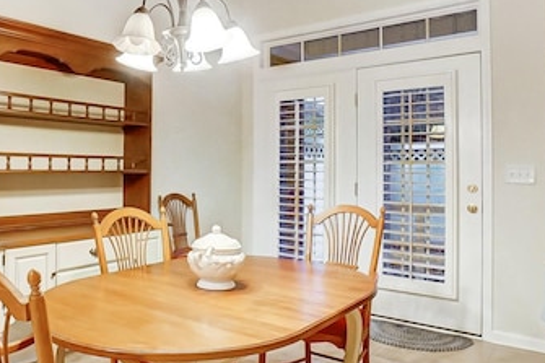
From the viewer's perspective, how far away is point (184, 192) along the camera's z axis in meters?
4.00

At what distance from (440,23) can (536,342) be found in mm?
2300

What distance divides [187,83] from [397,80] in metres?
1.69

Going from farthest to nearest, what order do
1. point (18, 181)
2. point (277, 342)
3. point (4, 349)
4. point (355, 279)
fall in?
point (18, 181)
point (355, 279)
point (277, 342)
point (4, 349)

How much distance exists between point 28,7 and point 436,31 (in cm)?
296

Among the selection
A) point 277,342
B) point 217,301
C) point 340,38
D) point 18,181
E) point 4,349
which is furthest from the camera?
point 340,38

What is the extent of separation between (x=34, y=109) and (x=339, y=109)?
245 cm

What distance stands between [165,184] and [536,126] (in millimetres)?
2628

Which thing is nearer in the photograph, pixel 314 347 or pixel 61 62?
pixel 61 62

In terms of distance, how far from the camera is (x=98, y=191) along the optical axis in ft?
10.9

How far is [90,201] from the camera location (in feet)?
10.7

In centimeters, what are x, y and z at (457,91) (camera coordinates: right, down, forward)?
(130, -66, 369)

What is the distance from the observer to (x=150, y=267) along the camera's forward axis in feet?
7.11

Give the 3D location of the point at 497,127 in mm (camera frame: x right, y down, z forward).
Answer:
(1501, -383, 3567)

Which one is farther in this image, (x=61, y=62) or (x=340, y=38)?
(x=340, y=38)

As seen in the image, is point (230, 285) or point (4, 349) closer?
point (4, 349)

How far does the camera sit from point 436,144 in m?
3.77

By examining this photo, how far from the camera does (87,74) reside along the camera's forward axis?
116 inches

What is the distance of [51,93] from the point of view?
287 centimetres

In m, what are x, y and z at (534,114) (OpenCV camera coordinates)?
(1.67, -0.45, 3.44)

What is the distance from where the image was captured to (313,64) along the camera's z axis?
13.9 feet

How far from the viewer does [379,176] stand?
13.0 ft

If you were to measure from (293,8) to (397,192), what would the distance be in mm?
1881
